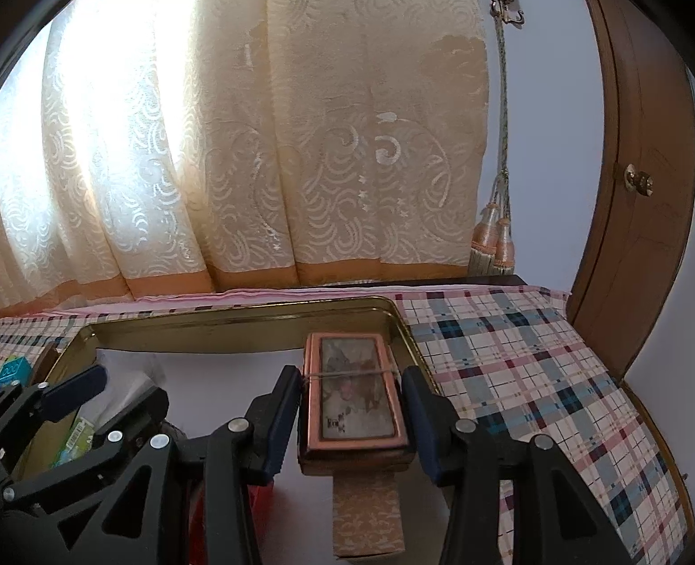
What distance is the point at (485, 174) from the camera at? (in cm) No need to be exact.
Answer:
31 cm
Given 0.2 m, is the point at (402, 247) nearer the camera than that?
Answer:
no
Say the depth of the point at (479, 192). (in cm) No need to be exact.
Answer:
32 cm
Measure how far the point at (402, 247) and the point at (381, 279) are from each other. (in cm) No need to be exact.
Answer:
5 cm
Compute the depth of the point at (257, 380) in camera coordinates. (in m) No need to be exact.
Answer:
0.19 m
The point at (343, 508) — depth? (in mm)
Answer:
76 mm
